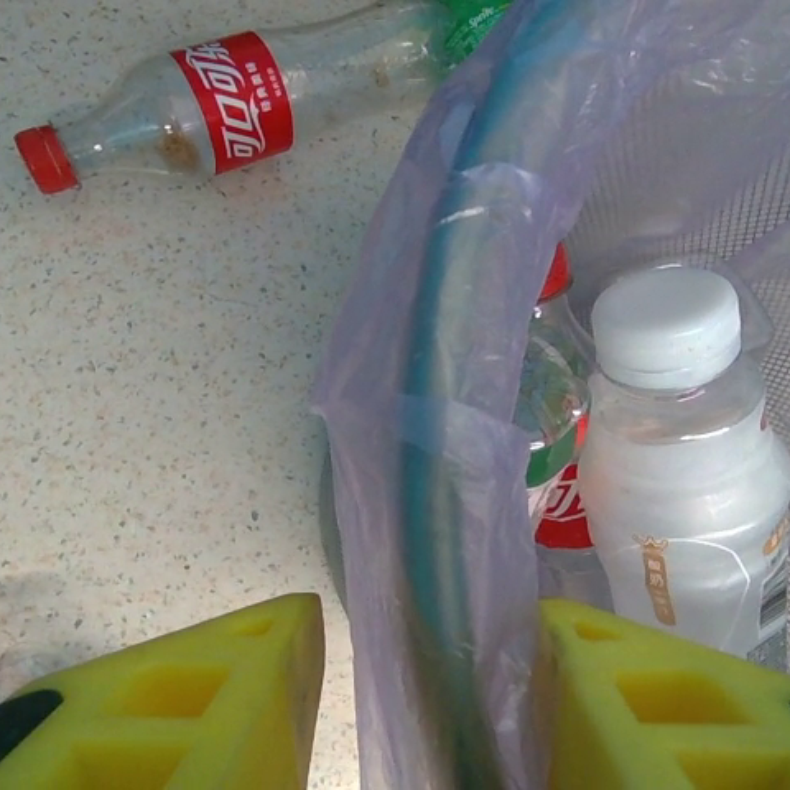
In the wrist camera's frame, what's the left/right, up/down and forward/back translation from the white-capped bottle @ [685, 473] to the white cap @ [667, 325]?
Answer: 1.1 centimeters to the left; 4.4 centimeters up; 1.2 centimeters back.
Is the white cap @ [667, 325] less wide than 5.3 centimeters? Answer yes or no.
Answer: Yes.
